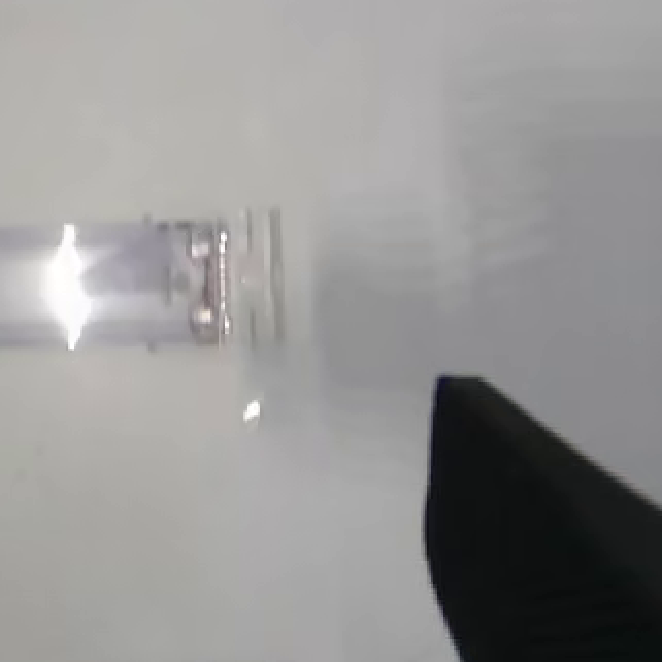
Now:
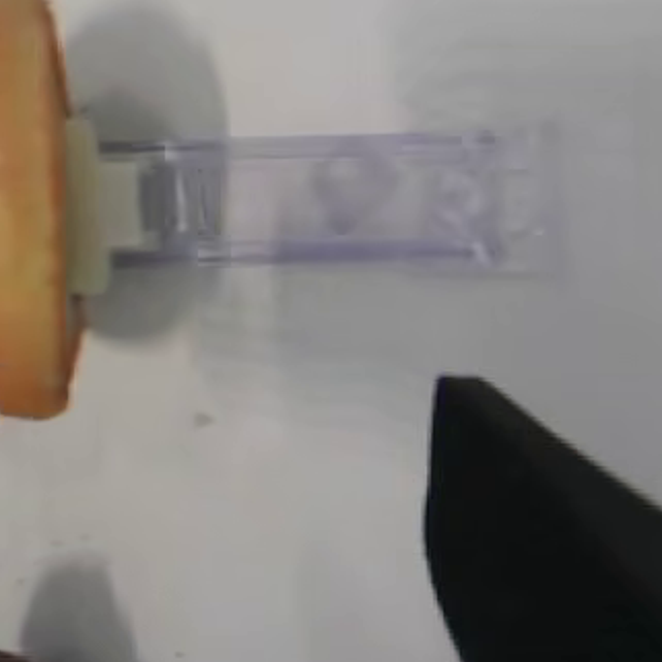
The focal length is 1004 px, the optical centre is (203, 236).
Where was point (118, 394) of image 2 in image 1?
out of view
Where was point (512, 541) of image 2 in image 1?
on the gripper
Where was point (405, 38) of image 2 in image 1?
out of view
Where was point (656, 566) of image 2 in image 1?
on the gripper
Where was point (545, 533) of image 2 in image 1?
on the gripper
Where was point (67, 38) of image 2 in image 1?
out of view
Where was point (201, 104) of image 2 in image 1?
out of view
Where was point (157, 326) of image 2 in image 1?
out of view
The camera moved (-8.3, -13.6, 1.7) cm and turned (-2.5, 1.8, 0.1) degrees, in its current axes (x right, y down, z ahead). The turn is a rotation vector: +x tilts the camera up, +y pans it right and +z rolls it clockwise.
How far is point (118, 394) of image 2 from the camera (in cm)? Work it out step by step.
Same point in image 1: out of view, so can't triangulate
Estimated depth ≈ 27.2 cm
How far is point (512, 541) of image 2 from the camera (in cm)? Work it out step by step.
Same point in image 1: it moves with the camera, so can't triangulate
Estimated depth ≈ 9.4 cm
